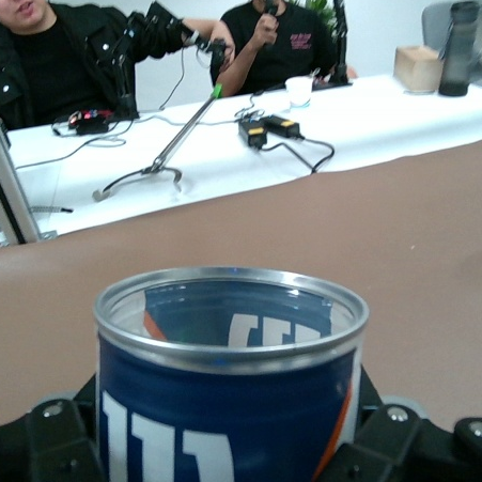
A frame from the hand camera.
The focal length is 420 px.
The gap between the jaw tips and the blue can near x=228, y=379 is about 3.3 in.
